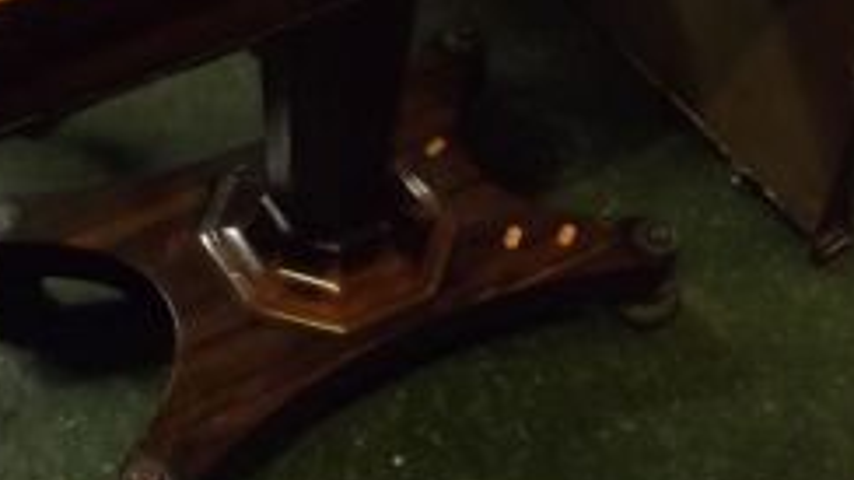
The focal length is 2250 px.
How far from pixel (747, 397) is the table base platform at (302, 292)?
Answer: Approximately 0.39 m.
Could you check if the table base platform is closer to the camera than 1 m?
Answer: no
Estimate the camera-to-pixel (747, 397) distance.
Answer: Estimated at 1.92 m.
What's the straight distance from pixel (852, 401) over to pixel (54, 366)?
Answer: Around 0.68 m.
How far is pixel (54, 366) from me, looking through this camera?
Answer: Somewhere near 1.93 m.
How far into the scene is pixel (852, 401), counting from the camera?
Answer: Approximately 1.92 m.
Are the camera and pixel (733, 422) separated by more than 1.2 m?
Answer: yes
